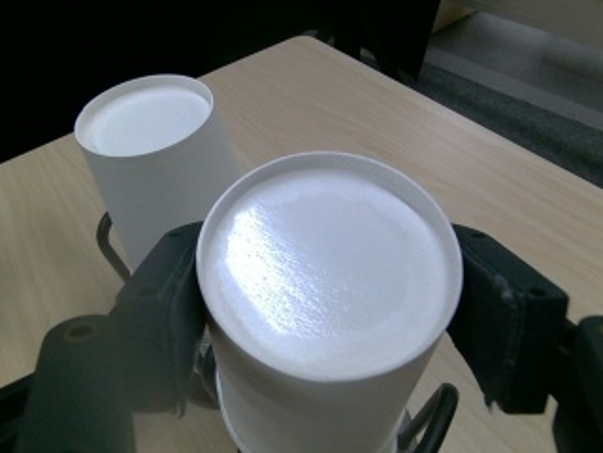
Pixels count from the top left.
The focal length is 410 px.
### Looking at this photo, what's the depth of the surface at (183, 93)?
17.1 cm.

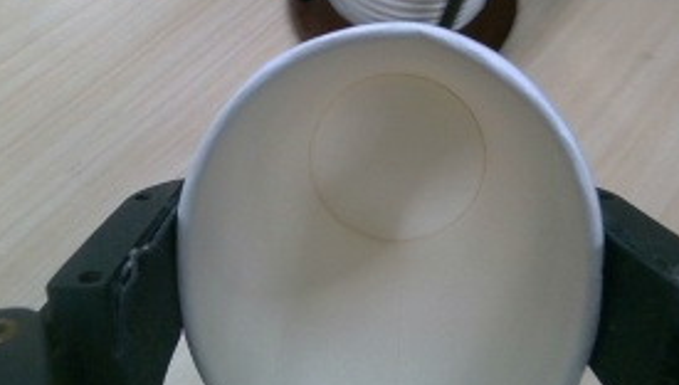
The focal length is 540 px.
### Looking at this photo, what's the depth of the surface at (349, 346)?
9.9 cm.

